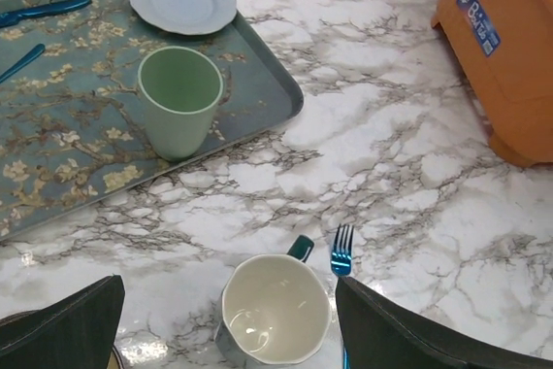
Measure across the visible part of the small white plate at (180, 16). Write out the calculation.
Actual span ~ 12.4 cm
Edges: (142, 17), (233, 17)
Span in the image = 233 - 142 = 91 px
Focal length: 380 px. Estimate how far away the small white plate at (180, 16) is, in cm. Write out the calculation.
Distance from the camera = focal length * actual span / span in the image = 380 * 12.4 / 91 = 51.8 cm
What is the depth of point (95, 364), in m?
0.123
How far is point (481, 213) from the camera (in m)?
0.501
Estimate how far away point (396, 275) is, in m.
0.439
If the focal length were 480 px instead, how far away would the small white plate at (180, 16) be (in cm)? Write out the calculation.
Distance from the camera = focal length * actual span / span in the image = 480 * 12.4 / 91 = 65.4 cm
